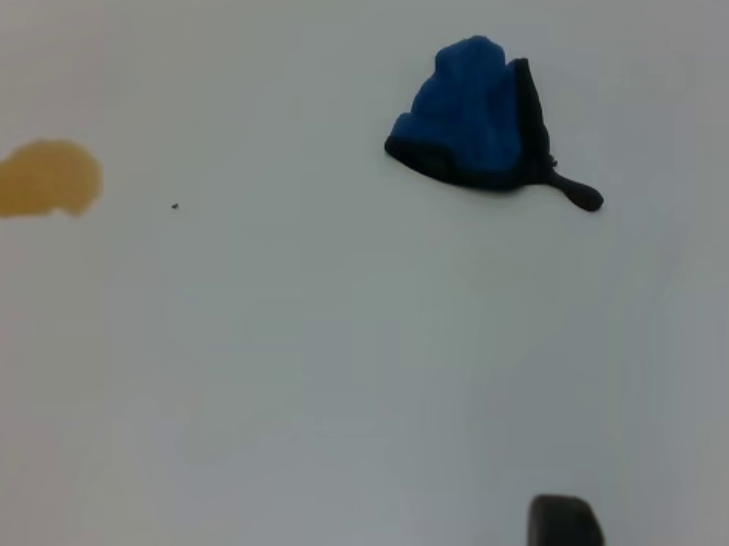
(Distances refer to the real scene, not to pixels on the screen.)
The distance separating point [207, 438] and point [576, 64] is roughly 0.361 meters.
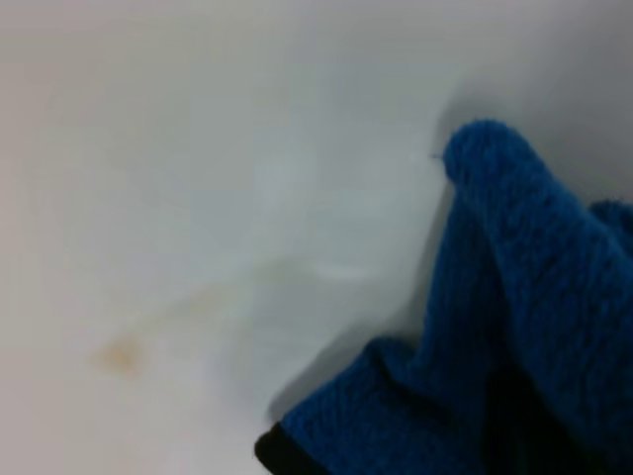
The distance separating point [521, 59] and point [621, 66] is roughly 0.019 meters.
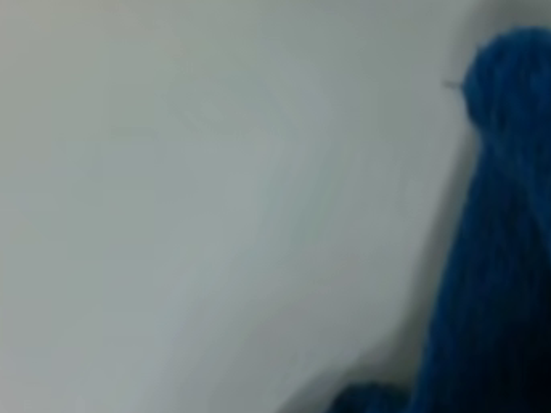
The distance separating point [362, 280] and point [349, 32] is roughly 0.034 meters.
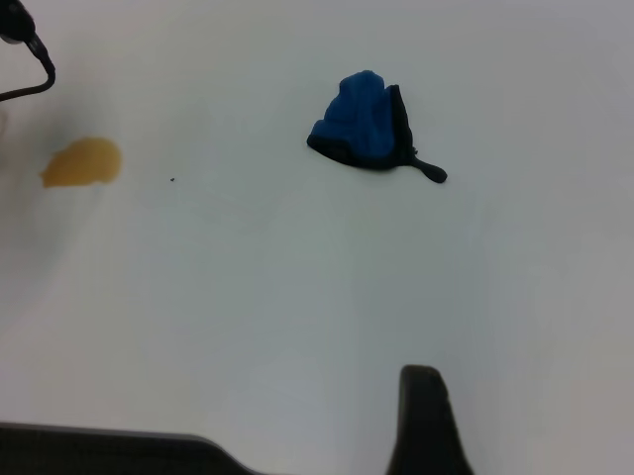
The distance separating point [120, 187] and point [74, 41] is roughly 0.235 meters.
